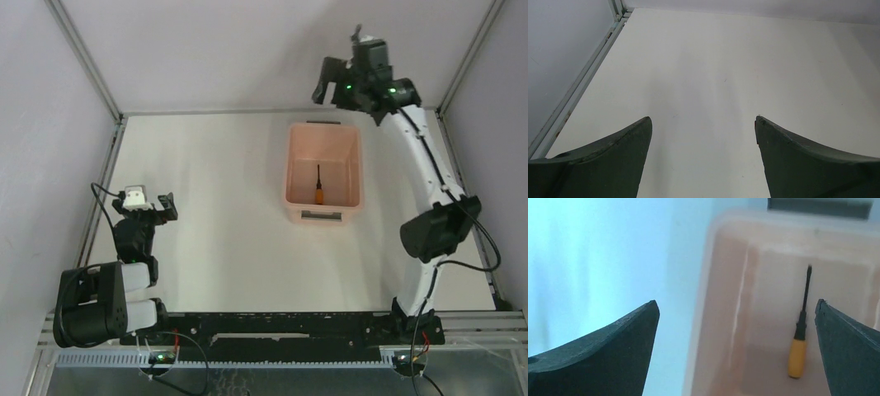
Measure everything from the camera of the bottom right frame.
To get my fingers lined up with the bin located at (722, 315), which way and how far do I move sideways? left 2.0 centimetres
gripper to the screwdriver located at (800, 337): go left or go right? right
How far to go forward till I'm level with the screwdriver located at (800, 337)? approx. 9.8 centimetres
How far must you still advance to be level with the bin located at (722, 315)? approx. 10.1 centimetres
